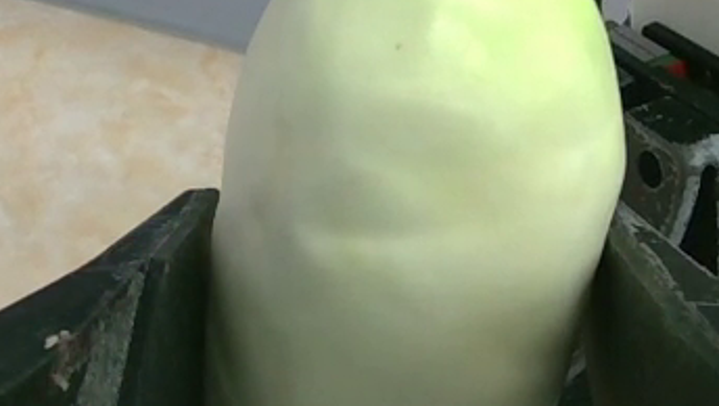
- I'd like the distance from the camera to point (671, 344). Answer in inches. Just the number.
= 3.8
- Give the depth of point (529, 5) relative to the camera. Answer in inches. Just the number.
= 4.2
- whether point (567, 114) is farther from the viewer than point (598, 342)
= No
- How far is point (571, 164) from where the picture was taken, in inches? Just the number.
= 4.3
